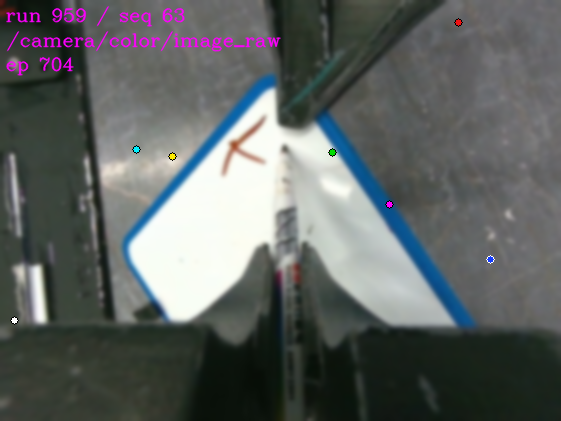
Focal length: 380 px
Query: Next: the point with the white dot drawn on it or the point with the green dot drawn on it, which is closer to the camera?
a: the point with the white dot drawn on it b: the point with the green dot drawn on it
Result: b
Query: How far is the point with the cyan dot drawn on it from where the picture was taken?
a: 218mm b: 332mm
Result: b
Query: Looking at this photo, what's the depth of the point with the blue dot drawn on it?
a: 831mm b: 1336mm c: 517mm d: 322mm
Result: d
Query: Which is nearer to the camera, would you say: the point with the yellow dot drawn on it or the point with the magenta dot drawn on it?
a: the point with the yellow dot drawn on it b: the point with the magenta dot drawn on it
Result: b
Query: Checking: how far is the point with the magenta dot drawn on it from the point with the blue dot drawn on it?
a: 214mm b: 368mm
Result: a
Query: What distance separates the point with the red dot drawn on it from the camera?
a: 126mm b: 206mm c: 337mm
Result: c
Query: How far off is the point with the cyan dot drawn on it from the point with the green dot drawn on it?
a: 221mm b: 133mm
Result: a
